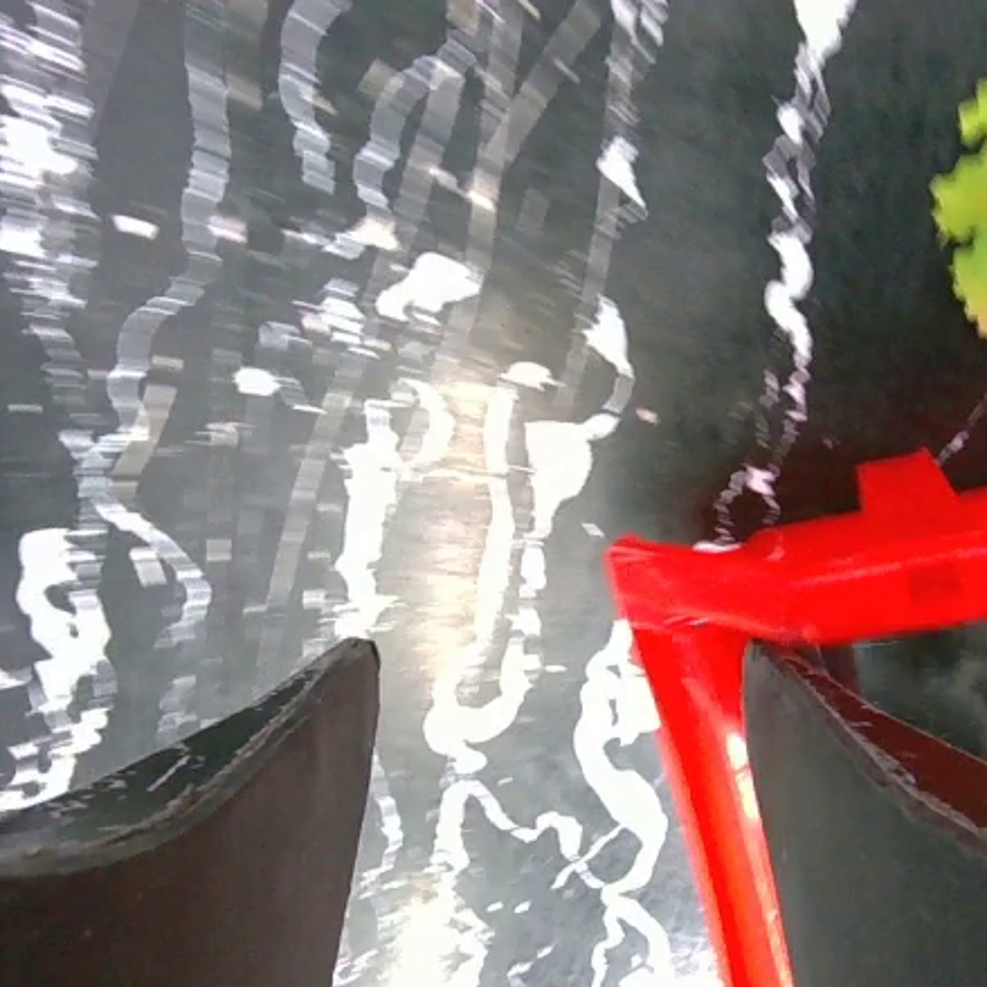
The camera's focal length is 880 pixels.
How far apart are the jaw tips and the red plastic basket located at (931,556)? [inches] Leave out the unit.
2.4
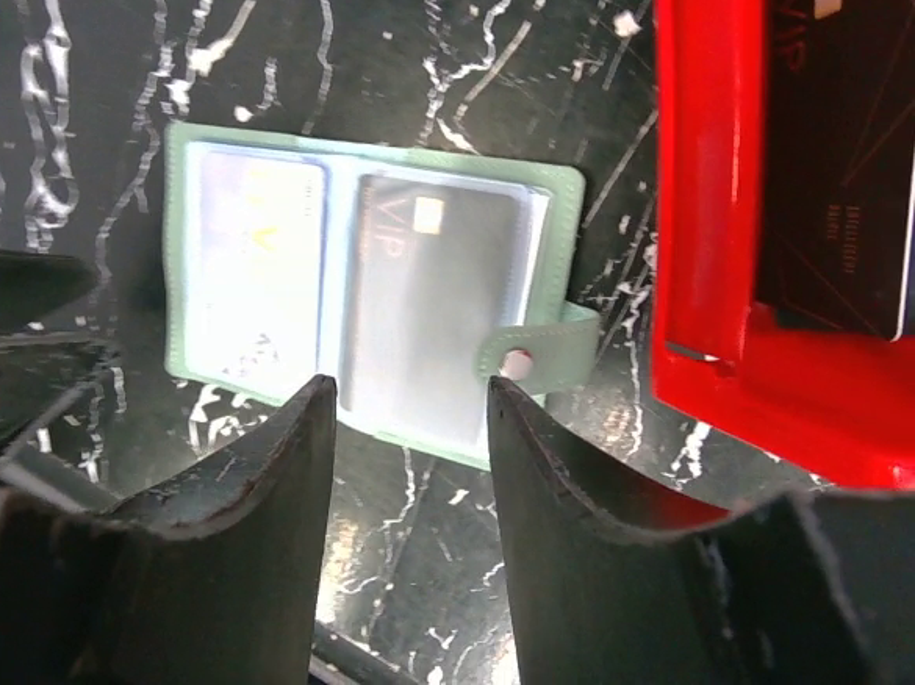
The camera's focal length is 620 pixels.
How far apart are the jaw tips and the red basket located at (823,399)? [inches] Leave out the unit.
3.5
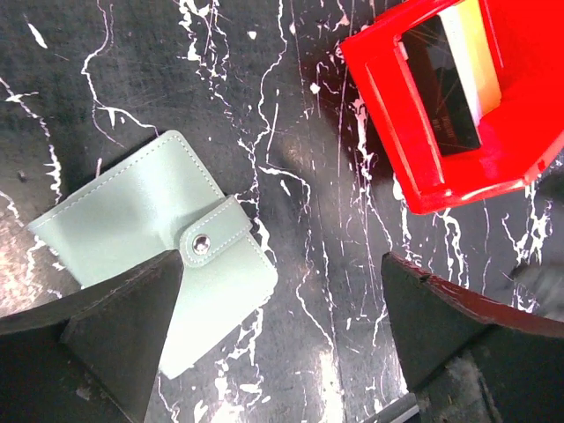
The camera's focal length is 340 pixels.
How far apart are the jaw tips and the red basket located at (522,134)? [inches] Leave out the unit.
7.7
